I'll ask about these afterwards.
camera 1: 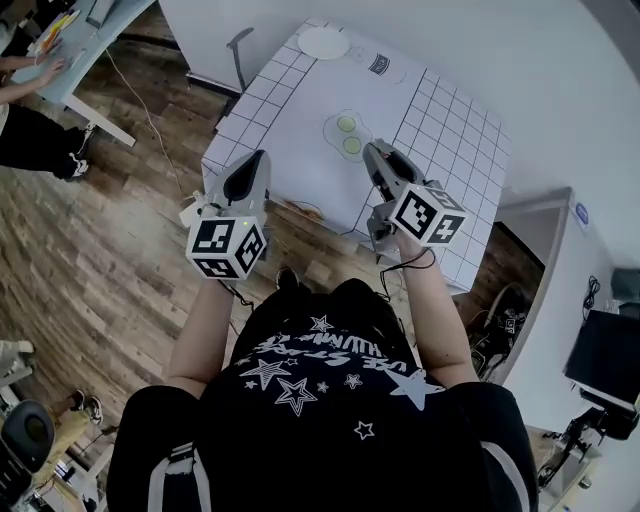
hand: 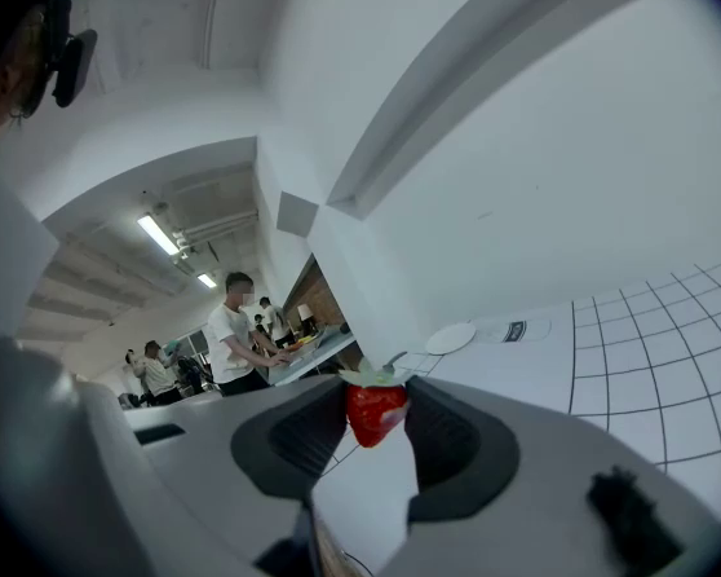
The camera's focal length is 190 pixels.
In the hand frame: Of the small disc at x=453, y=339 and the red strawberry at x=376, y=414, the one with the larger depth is the small disc.
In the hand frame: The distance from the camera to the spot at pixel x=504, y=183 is 41.4 cm.
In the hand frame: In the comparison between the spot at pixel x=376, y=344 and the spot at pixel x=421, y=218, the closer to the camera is the spot at pixel x=421, y=218.
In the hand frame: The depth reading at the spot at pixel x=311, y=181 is 93.6 cm.
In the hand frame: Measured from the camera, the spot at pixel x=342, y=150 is 66.4 cm away.
